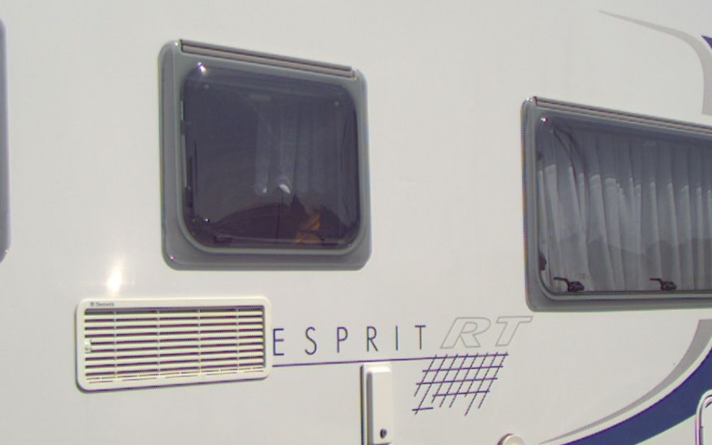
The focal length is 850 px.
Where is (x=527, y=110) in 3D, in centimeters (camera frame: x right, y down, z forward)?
(50, -32, 262)

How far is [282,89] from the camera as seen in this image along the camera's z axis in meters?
2.20

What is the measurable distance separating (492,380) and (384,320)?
43cm

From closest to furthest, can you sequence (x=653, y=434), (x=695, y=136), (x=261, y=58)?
(x=261, y=58) → (x=653, y=434) → (x=695, y=136)

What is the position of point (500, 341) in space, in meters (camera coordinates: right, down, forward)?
(0.41, 0.33, 2.47)

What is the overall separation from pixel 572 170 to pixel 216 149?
5.29 feet

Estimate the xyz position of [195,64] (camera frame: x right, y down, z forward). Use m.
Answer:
(-0.37, -0.35, 1.96)

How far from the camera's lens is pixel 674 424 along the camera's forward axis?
294cm

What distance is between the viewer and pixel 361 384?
215 cm

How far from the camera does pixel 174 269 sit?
6.26ft

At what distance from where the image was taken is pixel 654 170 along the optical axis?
126 inches

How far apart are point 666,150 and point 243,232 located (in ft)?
5.86

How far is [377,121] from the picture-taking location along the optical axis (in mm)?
2264

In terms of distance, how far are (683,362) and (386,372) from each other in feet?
4.32

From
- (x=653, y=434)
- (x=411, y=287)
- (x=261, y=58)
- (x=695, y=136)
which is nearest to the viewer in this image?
(x=261, y=58)

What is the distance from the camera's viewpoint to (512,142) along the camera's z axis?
2565mm

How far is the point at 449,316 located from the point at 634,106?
42.2 inches

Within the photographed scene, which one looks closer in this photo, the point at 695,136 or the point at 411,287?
the point at 411,287

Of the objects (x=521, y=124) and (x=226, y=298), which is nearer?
(x=226, y=298)

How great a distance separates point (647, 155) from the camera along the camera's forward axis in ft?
10.5

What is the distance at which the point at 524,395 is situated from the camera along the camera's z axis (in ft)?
8.30

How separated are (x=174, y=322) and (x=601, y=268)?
1.63 m

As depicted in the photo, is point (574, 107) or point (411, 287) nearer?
point (411, 287)
